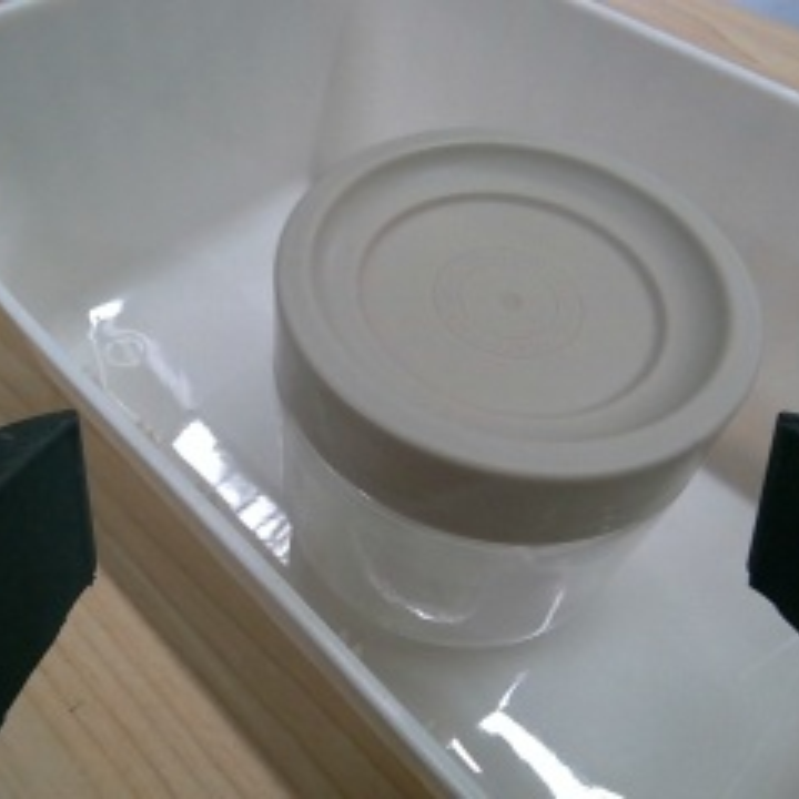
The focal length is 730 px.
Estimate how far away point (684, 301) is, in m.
0.120
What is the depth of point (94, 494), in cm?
19.3
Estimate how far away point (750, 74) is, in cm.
15.9
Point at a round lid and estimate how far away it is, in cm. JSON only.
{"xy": [521, 307], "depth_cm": 12.2}
